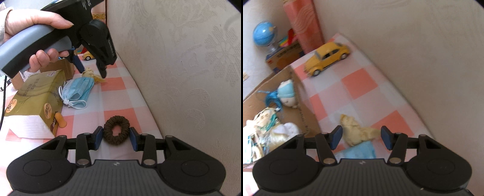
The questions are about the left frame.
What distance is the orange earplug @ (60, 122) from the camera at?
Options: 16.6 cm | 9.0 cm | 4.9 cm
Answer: 16.6 cm
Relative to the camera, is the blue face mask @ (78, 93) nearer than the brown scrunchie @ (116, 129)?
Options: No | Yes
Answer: No
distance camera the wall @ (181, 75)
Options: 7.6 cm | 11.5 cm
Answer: 11.5 cm
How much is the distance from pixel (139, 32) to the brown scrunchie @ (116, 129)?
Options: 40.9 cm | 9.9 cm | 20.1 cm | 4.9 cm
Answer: 20.1 cm
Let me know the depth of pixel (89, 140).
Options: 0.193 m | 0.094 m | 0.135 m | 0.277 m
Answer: 0.094 m
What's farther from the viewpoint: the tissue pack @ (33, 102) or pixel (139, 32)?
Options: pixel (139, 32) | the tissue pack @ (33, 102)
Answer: pixel (139, 32)
